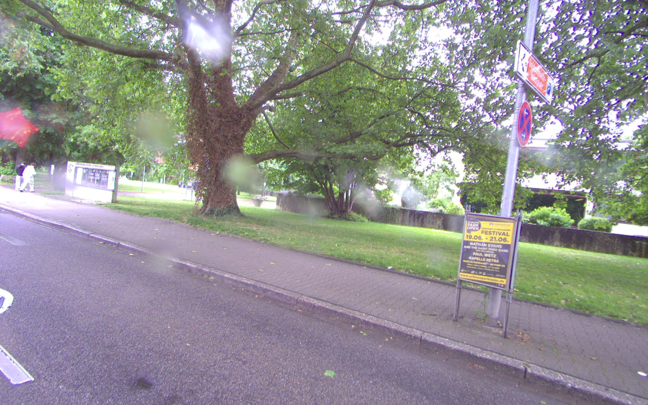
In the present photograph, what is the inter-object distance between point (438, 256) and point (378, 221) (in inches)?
655

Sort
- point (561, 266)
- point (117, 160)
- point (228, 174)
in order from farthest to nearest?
point (117, 160), point (228, 174), point (561, 266)

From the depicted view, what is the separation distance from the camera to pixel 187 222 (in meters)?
11.7

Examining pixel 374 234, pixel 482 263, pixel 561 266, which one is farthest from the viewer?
pixel 374 234

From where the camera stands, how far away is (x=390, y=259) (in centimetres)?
844

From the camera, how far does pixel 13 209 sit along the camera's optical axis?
12028 millimetres

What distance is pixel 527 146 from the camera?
15.3 feet

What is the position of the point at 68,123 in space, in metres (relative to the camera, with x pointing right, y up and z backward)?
(-23.27, 7.65, -30.09)

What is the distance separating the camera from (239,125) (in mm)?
13551

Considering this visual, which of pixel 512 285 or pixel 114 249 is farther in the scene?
pixel 114 249

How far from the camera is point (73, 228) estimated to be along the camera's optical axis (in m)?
9.27

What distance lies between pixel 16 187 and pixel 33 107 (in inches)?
430

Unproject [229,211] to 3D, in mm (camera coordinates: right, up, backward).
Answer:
(-3884, 5, -13437)

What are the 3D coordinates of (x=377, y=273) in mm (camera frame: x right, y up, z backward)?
(1146, -1318, -7338)

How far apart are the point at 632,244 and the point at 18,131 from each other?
43383mm

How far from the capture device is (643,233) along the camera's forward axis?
24686 mm

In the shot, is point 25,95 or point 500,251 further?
point 25,95

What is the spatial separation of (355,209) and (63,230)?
20665 millimetres

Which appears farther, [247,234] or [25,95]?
[25,95]

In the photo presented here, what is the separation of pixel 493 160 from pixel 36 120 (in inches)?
1287

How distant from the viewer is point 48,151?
30735mm

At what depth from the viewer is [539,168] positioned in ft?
45.0

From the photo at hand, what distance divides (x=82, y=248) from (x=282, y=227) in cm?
684
